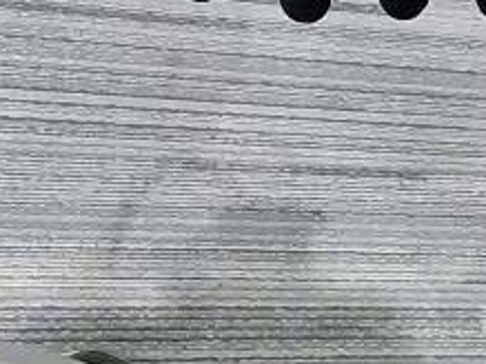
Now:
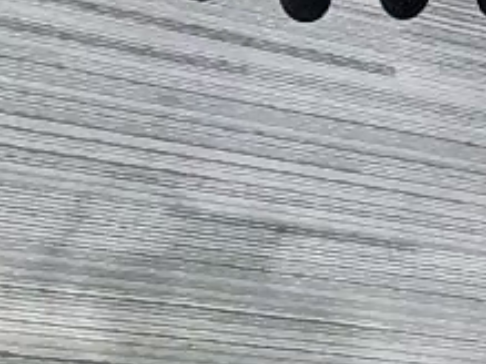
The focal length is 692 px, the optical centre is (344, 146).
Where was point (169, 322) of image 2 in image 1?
[200, 266]
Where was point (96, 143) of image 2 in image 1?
[111, 108]
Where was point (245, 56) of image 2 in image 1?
[244, 11]
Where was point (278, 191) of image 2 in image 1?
[289, 136]
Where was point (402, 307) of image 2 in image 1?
[418, 231]
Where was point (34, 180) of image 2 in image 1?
[57, 149]
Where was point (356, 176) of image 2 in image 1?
[362, 114]
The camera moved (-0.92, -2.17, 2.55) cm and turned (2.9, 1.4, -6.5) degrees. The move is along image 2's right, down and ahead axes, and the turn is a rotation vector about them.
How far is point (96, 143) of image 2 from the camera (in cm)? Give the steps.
Match in image 1: (111, 108)
Lens distortion: small
Corrected for the turn = (111, 108) rotated by (-2.9, -1.4, 6.5) degrees = (97, 116)
Disparity in y = 116 - 143 = -27 px
Pixels from centre = 116 - 146 = -30 px
Depth = (focal length * move down - pixels from centre * move ahead) / disparity = (692 * (-2.17) - (-30) * 2.55) / (-27) = (-1501.64 - (-76.5)) / (-27) = -1425.14 / (-27) = 52.8 cm
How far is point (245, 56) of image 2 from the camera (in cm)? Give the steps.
Match in image 1: (244, 11)
Lens distortion: small
Corrected for the turn = (244, 11) rotated by (-2.9, -1.4, 6.5) degrees = (242, 35)
Disparity in y = 35 - 56 = -21 px
Pixels from centre = 35 - 146 = -111 px
Depth = (focal length * move down - pixels from centre * move ahead) / disparity = (692 * (-2.17) - (-111) * 2.55) / (-21) = (-1501.64 - (-283.05)) / (-21) = -1218.59 / (-21) = 58.0 cm
